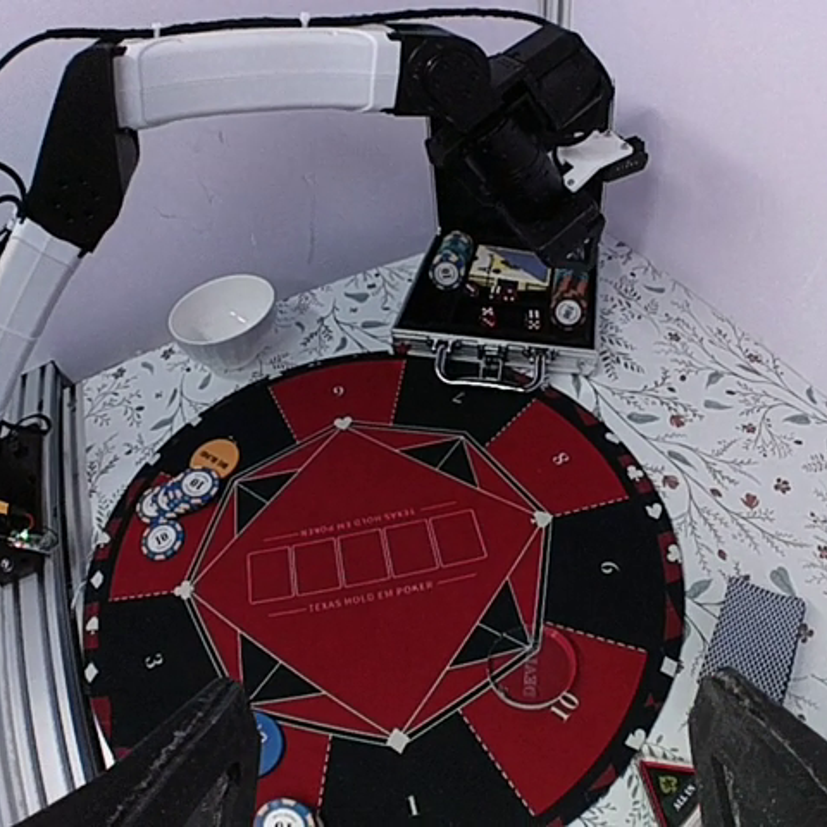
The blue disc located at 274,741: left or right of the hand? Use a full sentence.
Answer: To grasp the blue disc located at 274,741, the jaws have to slide left.
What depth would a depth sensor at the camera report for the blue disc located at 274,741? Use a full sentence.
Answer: From where the picture was taken, the blue disc located at 274,741 is about 332 millimeters away.
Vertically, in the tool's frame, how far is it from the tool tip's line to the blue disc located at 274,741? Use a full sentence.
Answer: Aligning the fingers with the blue disc located at 274,741, as seen in the wrist camera, takes a vertical move of 253 millimeters down.
